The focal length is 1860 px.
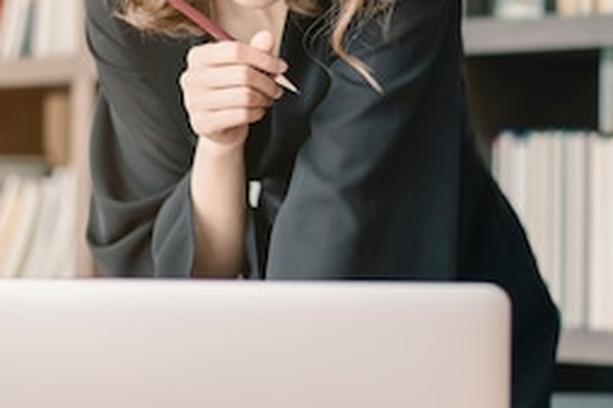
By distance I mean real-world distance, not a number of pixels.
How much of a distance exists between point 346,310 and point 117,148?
729 mm

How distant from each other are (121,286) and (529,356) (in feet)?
2.12

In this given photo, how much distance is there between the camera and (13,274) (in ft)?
12.0

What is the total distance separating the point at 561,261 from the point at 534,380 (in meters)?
1.10

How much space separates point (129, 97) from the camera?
1.73 metres

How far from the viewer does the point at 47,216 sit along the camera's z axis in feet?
11.6

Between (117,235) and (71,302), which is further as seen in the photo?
(117,235)

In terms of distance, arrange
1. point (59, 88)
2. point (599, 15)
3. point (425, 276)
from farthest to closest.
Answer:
point (59, 88) → point (599, 15) → point (425, 276)

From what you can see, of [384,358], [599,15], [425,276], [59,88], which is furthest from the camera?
[59,88]

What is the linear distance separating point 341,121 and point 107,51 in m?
0.29

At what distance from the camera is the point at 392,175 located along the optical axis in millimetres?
1562

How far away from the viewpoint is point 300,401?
113 cm

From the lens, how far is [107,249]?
1770mm

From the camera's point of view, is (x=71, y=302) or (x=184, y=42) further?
(x=184, y=42)

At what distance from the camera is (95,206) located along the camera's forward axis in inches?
71.4

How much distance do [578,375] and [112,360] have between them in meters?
1.88

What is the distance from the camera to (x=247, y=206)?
170 cm

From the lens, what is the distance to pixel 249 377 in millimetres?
1124

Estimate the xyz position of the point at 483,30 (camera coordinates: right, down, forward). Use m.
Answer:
(0.27, -0.26, 2.79)

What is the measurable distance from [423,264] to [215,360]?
1.56 ft

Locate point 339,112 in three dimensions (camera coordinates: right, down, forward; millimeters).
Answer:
(27, -77, 1564)

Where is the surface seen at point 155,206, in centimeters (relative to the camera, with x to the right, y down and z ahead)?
(-14, 0, 176)

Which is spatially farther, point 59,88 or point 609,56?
point 59,88
